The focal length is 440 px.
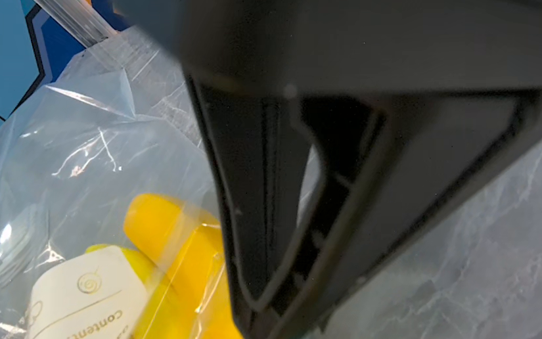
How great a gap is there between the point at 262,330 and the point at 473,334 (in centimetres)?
10.0

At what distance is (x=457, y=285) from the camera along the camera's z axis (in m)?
0.176

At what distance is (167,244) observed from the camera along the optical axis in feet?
0.675

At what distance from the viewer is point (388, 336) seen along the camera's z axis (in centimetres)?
18.2

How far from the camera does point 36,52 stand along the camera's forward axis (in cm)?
69.1

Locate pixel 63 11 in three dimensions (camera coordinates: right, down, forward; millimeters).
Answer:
(-335, -242, 707)

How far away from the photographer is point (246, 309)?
0.108 meters

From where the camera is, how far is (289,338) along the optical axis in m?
0.099

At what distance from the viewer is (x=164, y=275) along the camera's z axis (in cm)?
19.6

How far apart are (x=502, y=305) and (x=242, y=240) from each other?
0.112 meters

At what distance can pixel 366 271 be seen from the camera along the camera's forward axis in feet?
0.278

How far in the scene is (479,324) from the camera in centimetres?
16.5

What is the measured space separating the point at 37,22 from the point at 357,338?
27.95 inches

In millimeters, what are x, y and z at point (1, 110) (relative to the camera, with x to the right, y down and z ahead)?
(-387, -82, 645)

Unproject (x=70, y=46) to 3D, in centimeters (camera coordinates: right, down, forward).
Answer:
(-33.5, -19.6, 73.6)
